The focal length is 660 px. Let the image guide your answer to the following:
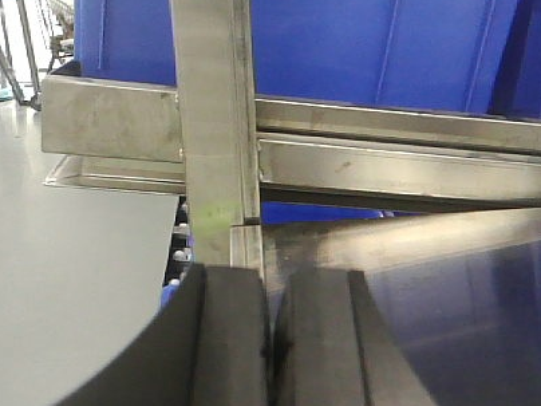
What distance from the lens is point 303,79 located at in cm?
67.0

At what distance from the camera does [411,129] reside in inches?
23.76

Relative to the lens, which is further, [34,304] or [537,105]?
[34,304]

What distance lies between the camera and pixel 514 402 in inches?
12.80

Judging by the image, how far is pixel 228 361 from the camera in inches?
3.47

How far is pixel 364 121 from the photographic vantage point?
23.50 inches

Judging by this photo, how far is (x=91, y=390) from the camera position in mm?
82

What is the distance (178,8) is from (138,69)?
0.470ft

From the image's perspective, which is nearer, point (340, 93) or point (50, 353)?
point (340, 93)

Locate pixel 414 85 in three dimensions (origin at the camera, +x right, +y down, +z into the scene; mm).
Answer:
(150, -123, 687)

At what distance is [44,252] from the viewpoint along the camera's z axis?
206.5 centimetres

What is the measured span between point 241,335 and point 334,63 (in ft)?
1.967

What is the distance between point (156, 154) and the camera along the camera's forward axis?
0.590 m

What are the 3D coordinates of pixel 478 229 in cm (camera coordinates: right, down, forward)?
(16.9, 2.1, 54.5)

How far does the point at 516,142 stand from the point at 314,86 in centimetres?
20.1

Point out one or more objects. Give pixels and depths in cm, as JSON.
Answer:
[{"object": "steel post", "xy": [210, 77], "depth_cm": 52.5}]

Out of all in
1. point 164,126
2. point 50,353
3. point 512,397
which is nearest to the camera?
point 512,397

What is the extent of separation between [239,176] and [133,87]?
0.410 feet
